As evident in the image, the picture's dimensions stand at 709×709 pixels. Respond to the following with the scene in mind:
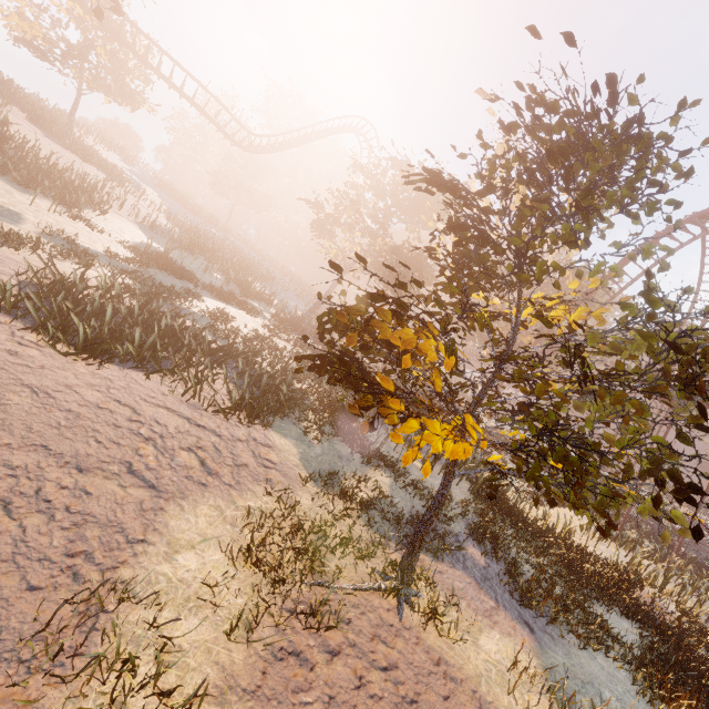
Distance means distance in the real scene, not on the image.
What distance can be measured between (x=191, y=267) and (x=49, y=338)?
16.8 m

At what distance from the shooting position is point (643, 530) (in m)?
23.5

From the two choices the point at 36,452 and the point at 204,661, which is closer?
the point at 204,661

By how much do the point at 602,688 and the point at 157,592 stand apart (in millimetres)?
7258

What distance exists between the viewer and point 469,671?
17.0 ft

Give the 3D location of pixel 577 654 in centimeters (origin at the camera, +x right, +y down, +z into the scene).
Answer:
(412, 553, 655)

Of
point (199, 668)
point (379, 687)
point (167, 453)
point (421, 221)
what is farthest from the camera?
point (421, 221)

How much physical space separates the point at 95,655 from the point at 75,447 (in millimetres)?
2866

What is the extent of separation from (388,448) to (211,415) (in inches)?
262

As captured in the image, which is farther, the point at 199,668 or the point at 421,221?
the point at 421,221

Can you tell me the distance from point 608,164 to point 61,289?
1171 centimetres

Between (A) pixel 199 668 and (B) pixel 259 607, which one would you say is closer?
(A) pixel 199 668

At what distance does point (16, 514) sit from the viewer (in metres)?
4.00

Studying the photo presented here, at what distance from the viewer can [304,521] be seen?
6797 mm

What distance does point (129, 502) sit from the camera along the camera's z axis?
5.02 metres

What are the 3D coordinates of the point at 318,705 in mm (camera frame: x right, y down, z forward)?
(-398, 3879, 3922)

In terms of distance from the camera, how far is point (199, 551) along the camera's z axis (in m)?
5.03

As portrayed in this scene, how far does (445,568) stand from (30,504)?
7161 mm

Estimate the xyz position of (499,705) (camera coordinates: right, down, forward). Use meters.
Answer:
(1.98, 4.79, 4.84)

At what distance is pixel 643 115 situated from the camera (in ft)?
13.1

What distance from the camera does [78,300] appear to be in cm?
930

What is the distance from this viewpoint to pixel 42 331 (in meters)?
7.34

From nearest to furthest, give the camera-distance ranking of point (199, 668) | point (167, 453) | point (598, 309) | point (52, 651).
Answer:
point (52, 651), point (199, 668), point (167, 453), point (598, 309)
